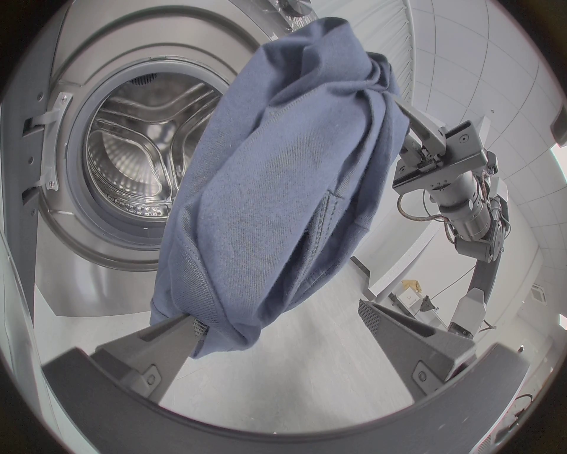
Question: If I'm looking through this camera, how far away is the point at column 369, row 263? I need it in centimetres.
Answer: 226.2 cm

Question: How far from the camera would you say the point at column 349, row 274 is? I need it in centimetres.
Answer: 181.9 cm

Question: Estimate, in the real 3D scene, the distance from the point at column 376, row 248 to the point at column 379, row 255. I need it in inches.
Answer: 5.0 in

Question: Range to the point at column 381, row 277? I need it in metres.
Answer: 1.495 m

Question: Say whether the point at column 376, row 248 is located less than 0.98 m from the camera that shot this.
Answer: Nope

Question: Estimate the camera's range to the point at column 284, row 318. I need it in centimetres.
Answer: 70.2 cm

